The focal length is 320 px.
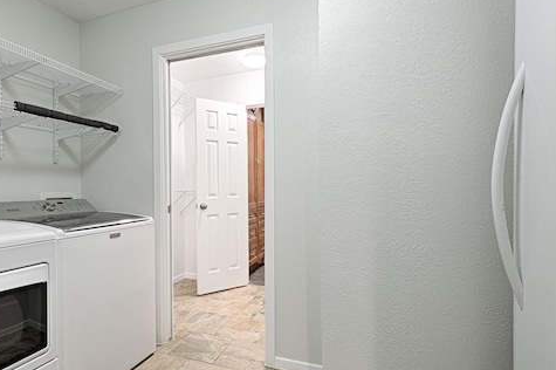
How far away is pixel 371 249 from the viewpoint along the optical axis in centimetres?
133

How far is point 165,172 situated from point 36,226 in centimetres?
100

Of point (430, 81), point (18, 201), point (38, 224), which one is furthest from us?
point (18, 201)

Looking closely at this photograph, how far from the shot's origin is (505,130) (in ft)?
3.21

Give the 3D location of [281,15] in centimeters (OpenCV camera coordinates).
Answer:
(1, -104, 206)

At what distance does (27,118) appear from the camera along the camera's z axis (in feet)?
6.35

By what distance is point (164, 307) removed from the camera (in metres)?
2.29

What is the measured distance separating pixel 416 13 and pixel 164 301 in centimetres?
225

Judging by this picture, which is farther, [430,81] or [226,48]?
[226,48]

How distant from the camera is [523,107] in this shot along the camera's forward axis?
943mm

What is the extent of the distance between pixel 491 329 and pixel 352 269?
0.50 m

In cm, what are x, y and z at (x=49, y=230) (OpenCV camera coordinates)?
(-107, 21, 140)

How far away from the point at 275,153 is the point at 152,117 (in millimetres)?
969

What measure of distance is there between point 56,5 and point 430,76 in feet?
8.29

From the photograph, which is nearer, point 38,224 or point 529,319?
point 529,319

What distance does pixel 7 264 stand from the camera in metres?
1.18

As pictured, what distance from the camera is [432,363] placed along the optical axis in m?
1.26

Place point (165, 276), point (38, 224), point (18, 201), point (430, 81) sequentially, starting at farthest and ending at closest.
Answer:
point (165, 276) → point (18, 201) → point (38, 224) → point (430, 81)

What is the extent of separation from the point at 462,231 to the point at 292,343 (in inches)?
49.7

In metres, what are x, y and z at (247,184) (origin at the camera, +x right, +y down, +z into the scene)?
(-0.39, 0.00, 3.92)

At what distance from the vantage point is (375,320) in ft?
4.34

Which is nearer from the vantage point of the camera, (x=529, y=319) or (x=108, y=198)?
(x=529, y=319)

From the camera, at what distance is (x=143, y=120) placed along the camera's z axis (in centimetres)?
232
